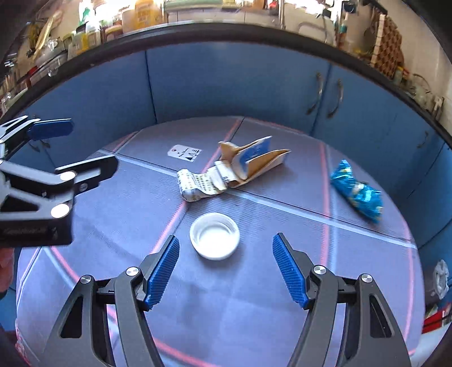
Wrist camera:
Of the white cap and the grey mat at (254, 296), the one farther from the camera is the white cap.
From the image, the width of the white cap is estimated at 4.2 cm.
